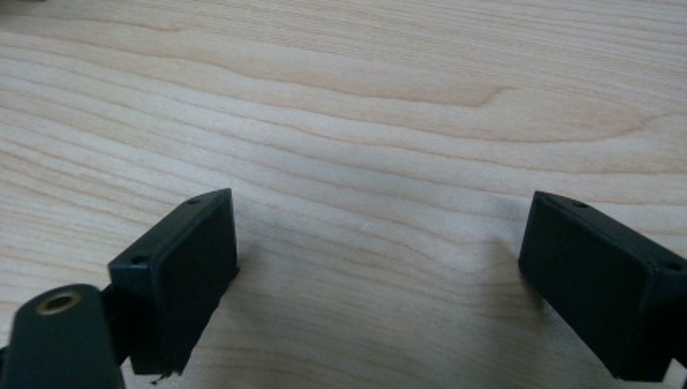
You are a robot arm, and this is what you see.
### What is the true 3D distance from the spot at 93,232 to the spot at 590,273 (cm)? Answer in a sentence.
Going straight from the spot at 93,232 to the spot at 590,273 covers 13.0 centimetres.

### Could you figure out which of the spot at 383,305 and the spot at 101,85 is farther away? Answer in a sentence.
Of the spot at 383,305 and the spot at 101,85, the more remote from the camera is the spot at 101,85.

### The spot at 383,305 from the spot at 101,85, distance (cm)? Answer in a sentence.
The Euclidean distance from the spot at 383,305 to the spot at 101,85 measures 13.2 centimetres.

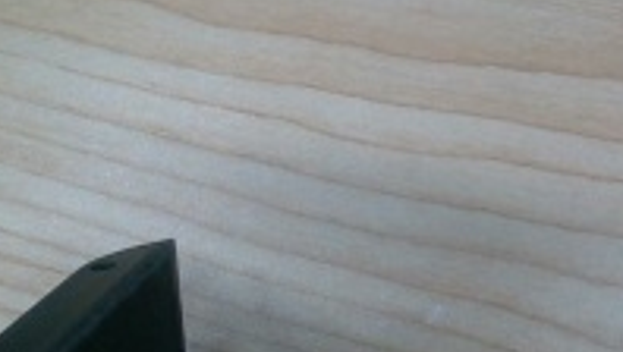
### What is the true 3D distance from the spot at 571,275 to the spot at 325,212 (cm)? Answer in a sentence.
Going straight from the spot at 571,275 to the spot at 325,212 covers 4.1 centimetres.

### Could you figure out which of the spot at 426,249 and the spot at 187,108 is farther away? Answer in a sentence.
Of the spot at 426,249 and the spot at 187,108, the more remote from the camera is the spot at 187,108.

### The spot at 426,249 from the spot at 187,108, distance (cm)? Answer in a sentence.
The Euclidean distance from the spot at 426,249 to the spot at 187,108 measures 5.2 centimetres.

